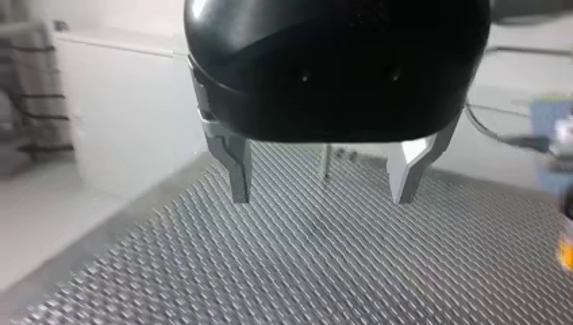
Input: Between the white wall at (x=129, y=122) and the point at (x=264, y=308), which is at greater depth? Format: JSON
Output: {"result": "white wall at (x=129, y=122)"}
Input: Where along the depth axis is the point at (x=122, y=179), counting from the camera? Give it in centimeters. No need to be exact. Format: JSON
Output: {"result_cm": 196}
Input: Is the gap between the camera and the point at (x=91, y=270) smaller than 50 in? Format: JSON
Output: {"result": true}
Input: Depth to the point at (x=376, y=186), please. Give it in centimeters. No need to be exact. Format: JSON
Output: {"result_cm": 77}
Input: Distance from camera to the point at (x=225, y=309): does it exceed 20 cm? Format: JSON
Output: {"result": true}
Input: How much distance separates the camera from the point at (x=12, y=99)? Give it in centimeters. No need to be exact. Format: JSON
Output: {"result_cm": 209}
